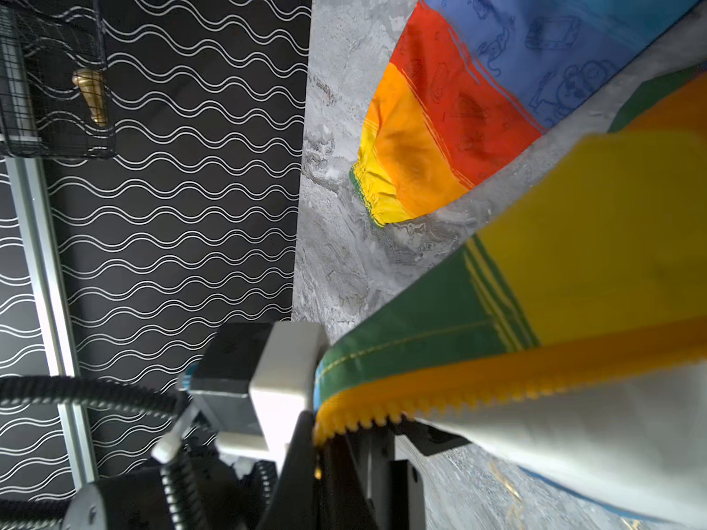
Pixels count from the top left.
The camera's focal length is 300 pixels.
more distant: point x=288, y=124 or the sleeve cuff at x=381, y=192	point x=288, y=124
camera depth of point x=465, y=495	30 cm
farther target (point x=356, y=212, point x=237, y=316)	point x=237, y=316
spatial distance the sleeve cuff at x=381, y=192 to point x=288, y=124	32 cm
